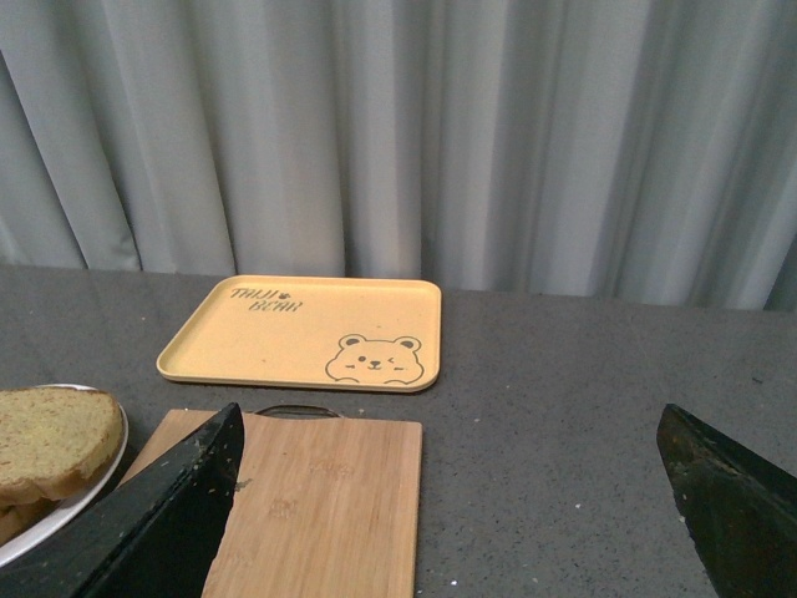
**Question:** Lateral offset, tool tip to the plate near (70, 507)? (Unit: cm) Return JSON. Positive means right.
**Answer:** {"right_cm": -25.2}

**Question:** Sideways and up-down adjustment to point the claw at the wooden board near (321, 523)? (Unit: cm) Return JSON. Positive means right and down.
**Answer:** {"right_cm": -6.5, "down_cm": 25.2}

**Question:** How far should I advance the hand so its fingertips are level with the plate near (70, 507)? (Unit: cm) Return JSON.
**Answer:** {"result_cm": 16.3}

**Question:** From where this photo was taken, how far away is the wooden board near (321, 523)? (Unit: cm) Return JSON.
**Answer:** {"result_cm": 36.4}

